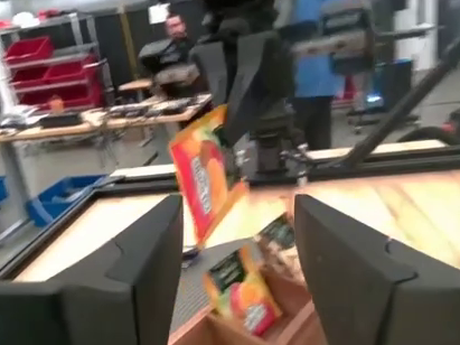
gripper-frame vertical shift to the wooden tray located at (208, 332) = down 19.4cm
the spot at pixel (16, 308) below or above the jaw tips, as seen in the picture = below
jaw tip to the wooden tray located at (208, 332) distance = 23.8cm
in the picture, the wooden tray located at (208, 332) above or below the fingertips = below
